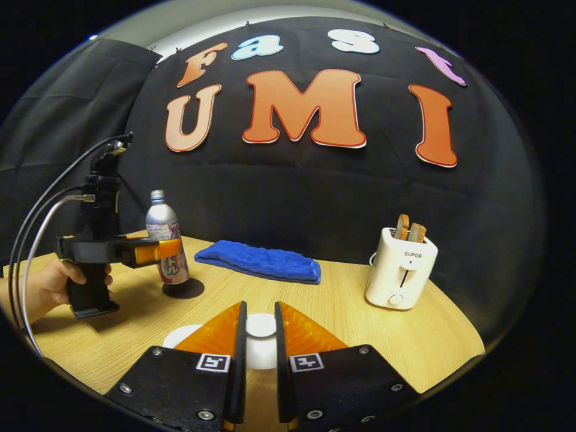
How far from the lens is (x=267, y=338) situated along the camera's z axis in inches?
4.01

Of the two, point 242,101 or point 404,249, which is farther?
point 242,101

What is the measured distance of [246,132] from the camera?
21.63 inches

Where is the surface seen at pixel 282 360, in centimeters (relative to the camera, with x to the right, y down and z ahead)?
(0.1, 8.2, 7.0)

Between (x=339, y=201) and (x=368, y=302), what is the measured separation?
313mm

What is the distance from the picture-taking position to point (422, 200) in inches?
17.48

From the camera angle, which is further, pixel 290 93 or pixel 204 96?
pixel 204 96

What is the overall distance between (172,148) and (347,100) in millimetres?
682

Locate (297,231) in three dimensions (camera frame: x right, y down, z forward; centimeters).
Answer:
(3.1, 5.6, 59.3)

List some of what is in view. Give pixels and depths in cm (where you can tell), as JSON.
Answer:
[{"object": "wooden table", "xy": [413, 336]}, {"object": "blue cloth", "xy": [260, 261], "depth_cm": 51.1}, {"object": "white toaster", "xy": [401, 269], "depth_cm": 30.5}, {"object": "white teacup lid", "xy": [260, 326], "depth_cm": 11.2}]

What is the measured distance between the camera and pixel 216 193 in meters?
0.626

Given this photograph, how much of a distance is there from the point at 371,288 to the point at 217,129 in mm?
700

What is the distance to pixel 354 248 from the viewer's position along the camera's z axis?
22.10 inches

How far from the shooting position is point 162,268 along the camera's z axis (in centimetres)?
28.0

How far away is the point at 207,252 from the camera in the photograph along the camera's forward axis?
0.510m

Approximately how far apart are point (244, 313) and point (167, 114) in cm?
93.0

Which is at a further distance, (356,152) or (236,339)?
(356,152)

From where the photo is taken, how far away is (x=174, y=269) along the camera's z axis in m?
0.289
